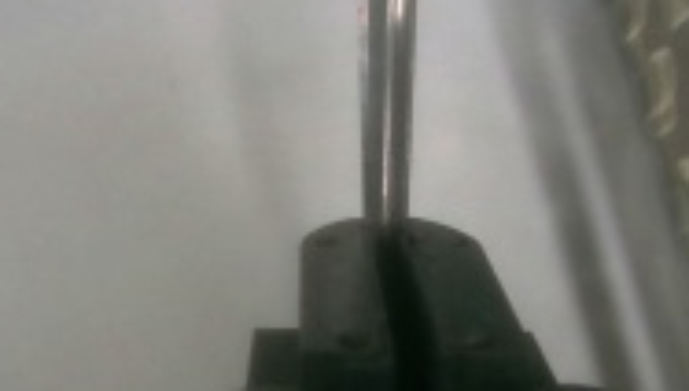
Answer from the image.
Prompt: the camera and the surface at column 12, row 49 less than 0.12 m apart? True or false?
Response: false

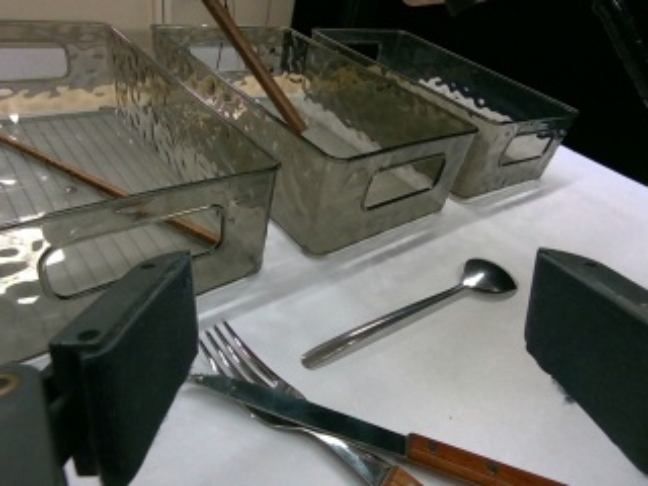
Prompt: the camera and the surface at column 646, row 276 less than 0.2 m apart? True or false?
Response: false

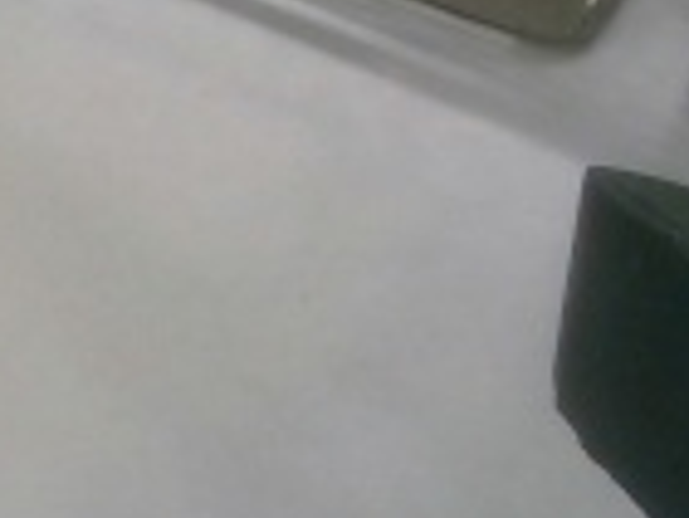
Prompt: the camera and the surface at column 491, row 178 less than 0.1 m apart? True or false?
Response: false

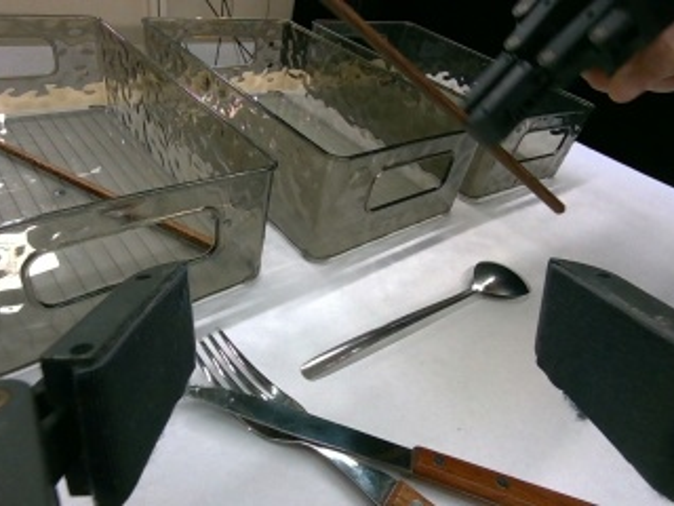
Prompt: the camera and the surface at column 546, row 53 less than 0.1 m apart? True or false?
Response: false

